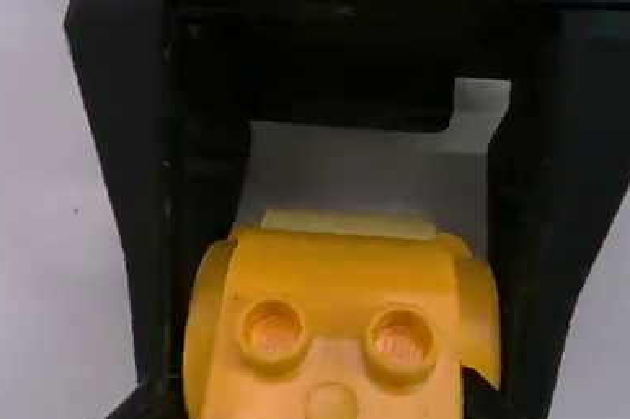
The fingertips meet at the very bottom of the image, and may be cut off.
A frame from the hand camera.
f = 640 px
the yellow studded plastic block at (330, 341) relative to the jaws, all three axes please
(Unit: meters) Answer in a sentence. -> For the tool tip to get to the yellow studded plastic block at (330, 341), move it 0.003 meters right, 0.013 meters up and 0.001 meters back.
